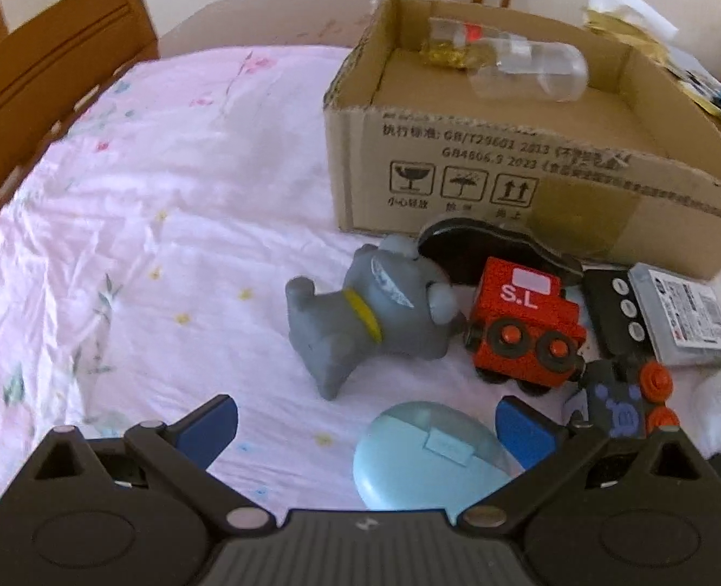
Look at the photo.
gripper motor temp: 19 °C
Prompt: Does the surface at column 249, row 431 appear closer to the camera than the surface at column 62, row 65 in this picture? (yes/no)
Response: yes

Prompt: From the pale blue oval plastic case @ column 428, row 466, how far is the surface at column 528, row 581?
Response: ~0.090 m

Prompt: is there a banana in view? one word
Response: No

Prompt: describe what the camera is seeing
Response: A black gripper with blue pads is over a bed or table covered with a floral sheet, with a grey toy dog, a small red toy vehicle, a light blue case and an open cardboard box in view.

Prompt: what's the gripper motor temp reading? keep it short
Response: 19 °C

Prompt: Identify the one closer to the camera: the surface at column 545, row 453 or the surface at column 435, row 428.
Response: the surface at column 545, row 453

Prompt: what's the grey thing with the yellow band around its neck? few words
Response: a toy dog

Prompt: Need depth of the pale blue oval plastic case @ column 428, row 466 from the camera.
Response: ~0.129 m

